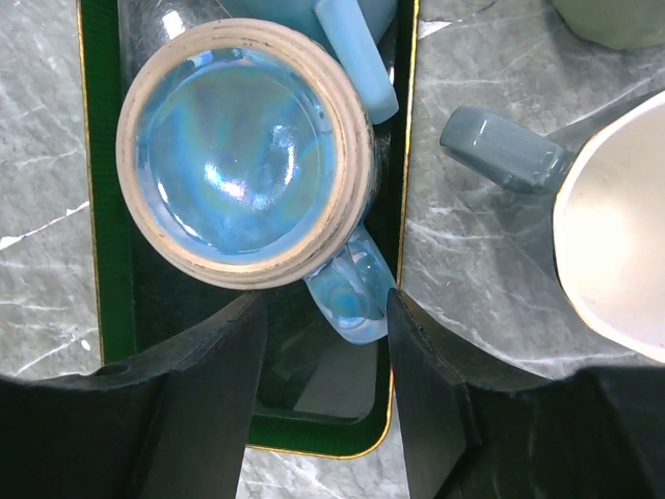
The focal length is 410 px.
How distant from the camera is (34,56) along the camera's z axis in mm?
251

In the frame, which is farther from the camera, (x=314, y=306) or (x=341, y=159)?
(x=314, y=306)

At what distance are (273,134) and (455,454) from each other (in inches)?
3.81

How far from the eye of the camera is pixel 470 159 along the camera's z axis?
0.14m

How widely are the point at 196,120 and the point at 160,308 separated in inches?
7.00

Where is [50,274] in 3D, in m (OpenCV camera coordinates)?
(-0.199, 0.019, 0.277)

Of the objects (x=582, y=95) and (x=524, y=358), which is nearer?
(x=582, y=95)

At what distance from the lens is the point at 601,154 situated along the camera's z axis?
11.6cm

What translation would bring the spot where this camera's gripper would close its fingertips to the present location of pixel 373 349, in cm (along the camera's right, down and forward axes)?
(2.6, 4.4, 10.1)

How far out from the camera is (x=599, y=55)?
0.685 feet

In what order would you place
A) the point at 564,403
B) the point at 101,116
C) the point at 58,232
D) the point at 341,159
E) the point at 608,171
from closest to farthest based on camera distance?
1. the point at 564,403
2. the point at 341,159
3. the point at 608,171
4. the point at 101,116
5. the point at 58,232

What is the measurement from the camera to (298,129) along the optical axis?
0.394 ft

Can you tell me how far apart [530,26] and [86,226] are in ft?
0.95

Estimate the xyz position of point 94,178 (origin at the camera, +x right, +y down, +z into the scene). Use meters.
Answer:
(-0.143, -0.040, 0.235)

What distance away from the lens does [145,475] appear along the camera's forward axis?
0.06m

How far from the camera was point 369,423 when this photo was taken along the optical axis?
0.826 feet

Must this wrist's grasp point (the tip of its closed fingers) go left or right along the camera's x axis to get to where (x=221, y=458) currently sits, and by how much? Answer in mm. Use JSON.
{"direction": "left", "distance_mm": 22}

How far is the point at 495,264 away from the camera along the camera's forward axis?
23.4cm

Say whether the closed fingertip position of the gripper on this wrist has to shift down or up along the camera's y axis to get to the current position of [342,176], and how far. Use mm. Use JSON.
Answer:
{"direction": "up", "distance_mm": 39}

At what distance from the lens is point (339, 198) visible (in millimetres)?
120

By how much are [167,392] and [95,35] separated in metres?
0.24

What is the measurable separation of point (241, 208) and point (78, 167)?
0.640ft

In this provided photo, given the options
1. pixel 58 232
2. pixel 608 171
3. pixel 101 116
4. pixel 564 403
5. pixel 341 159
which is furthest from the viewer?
pixel 58 232

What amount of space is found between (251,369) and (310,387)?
0.486 feet

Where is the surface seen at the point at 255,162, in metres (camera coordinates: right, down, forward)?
(-0.026, -0.026, 0.125)

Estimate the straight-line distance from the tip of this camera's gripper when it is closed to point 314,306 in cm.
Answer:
10.4
